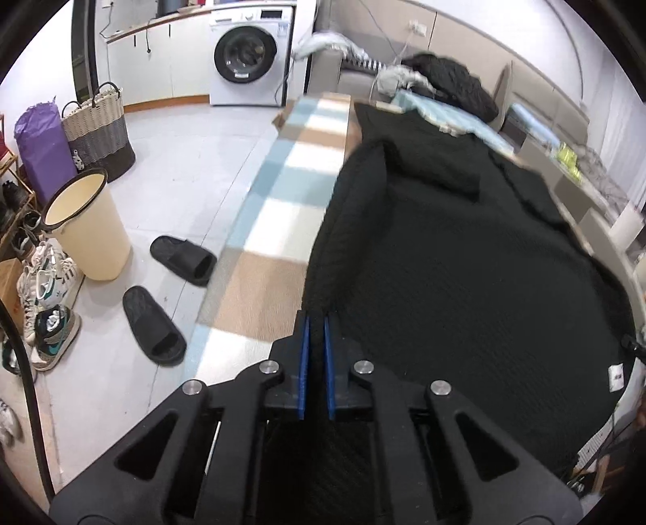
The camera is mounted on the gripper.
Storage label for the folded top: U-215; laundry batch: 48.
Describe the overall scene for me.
A gripper holds a dark garment over a bed or similar surface with a checked cover in a lived-in room. On the left, slippers, shoes, bags and a bin sit on a pale tiled floor. A washing machine and white cabinets stand in the background.
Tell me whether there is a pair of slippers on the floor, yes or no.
Yes, there is.
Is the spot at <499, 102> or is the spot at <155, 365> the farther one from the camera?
The spot at <499, 102>
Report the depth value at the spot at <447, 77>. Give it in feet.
4.4 feet
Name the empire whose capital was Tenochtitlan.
The Aztec Empire
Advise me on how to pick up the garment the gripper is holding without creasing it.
Hold it by both shoulders or two matching edges and lift it slowly so the fabric hangs flat.
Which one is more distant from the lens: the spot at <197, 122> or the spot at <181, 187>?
The spot at <197, 122>
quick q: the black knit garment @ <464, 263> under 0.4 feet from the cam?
No
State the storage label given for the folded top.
The folded top's storage label is U-215.
